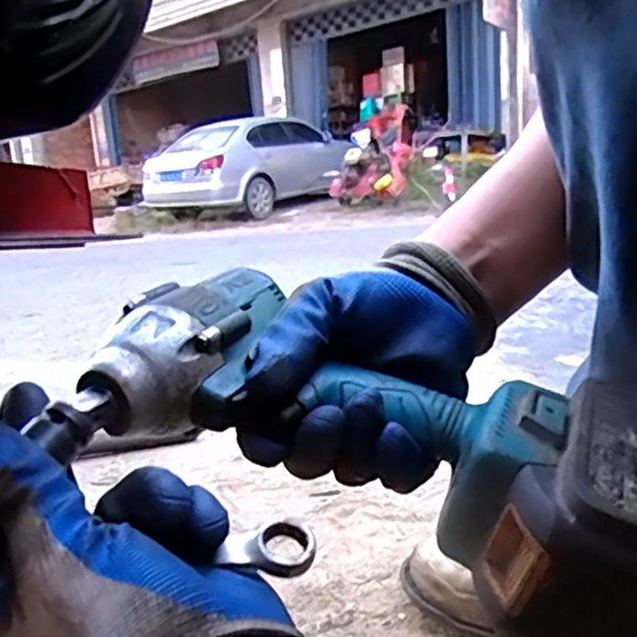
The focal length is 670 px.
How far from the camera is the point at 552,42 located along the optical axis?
0.27 m

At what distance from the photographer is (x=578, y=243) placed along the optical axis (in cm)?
33.9

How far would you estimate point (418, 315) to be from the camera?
0.32m

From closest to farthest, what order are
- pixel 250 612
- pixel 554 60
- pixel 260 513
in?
1. pixel 250 612
2. pixel 554 60
3. pixel 260 513

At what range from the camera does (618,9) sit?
0.23 meters

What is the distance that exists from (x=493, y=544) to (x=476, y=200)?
0.589ft

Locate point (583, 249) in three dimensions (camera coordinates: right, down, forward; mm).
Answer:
(126, -32, 338)

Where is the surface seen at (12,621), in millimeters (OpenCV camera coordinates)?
(-90, 89, 186)

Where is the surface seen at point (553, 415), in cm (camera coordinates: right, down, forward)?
(9.4, 3.9, 27.6)

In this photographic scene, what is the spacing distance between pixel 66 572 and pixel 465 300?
22.6 centimetres

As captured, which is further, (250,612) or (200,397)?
(200,397)

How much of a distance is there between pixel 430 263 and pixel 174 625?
0.22m

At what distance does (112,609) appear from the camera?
17.1 centimetres

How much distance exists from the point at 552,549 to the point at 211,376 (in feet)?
0.48

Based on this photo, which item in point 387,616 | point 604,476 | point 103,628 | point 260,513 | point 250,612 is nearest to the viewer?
point 103,628

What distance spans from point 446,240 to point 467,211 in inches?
0.82

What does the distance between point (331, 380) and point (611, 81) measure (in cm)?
15.4

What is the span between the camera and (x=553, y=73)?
10.92 inches

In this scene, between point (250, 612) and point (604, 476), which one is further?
point (604, 476)

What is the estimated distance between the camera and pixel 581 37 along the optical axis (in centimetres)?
25.3

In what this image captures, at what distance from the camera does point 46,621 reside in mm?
172

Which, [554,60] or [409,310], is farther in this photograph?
[409,310]

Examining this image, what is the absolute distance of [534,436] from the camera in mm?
264
